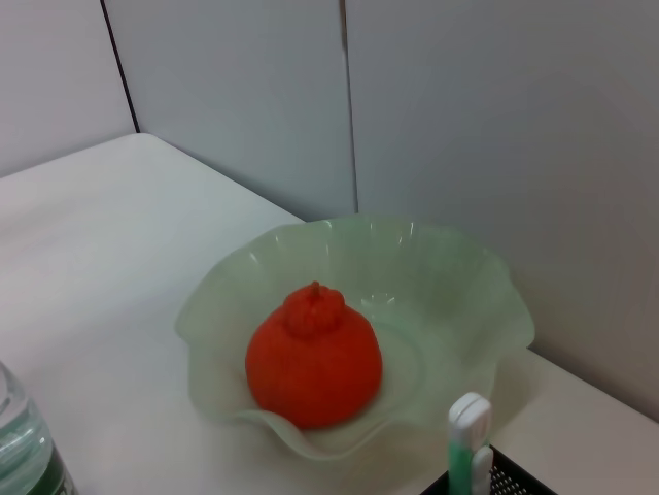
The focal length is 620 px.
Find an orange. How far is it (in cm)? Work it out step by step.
Position in the image: (314, 362)
Edges: (267, 317), (361, 411)
Span in the image = √((361 − 267)² + (411 − 317)²) = 133 px
True span ≈ 7.9 cm
Distance = focal length × true span / span in the image = 620 × 7.9 / 133 = 36.8 cm
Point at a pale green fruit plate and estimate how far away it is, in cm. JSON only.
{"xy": [452, 279], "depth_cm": 43.5}
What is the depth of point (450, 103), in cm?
41.5
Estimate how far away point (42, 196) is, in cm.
66.8
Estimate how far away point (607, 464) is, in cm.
34.5
